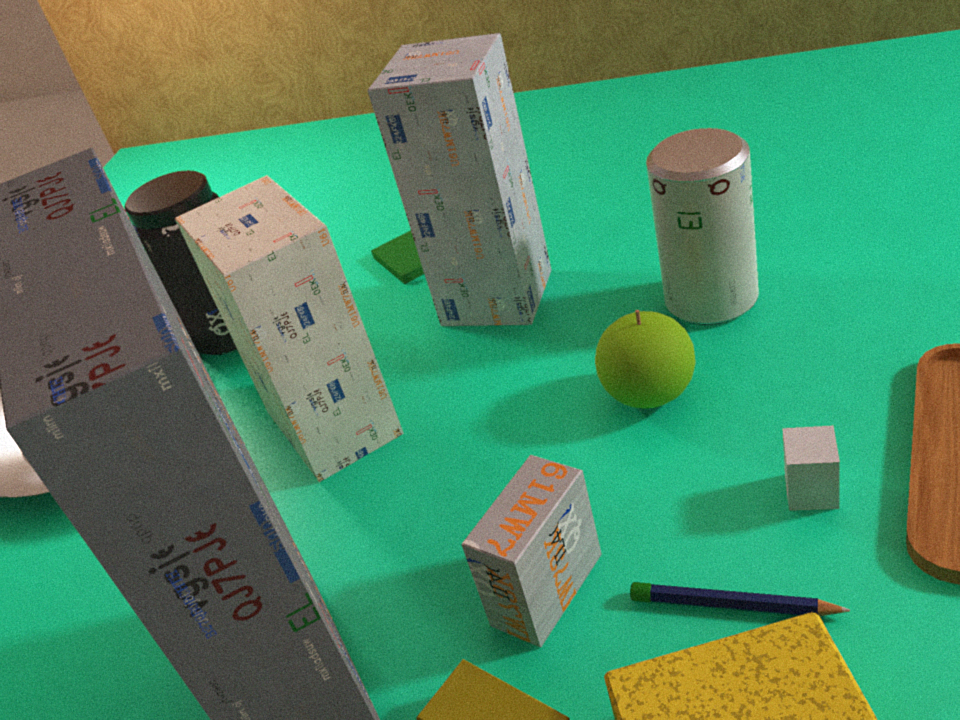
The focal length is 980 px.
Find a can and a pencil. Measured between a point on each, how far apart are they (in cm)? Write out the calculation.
Can: at (704, 224), depth: about 63.7 cm
Pencil: at (732, 600), depth: about 50.3 cm
Gap across the image: about 21.1 cm
Depth gap = 63.7 - 50.3 = 13.4 cm
Total distance = sqrt(gap across the image^2 + depth gap^2) = sqrt(21.1^2 + 13.4^2) = 25.0 cm
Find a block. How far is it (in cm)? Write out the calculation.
Position in the image: (811, 468)
Edge pixels: (810, 427), (814, 509)
Apparent size = sqrt((814 - 810)^2 + (509 - 427)^2) = 82 px
Physical size: about 4.6 cm
Depth = focal length * physical size / apparent size = 980 * 4.6 / 82 = 55.0 cm
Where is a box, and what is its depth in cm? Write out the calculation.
Position in the image: (533, 549)
Edge pixels: (487, 617), (582, 470)
Apparent size = sqrt((582 - 487)^2 + (617 - 470)^2) = 175 px
Physical size: about 9.4 cm
Depth = focal length * physical size / apparent size = 980 * 9.4 / 175 = 52.6 cm
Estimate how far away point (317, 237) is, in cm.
57.3
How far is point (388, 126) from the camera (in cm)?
65.9
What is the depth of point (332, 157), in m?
1.052
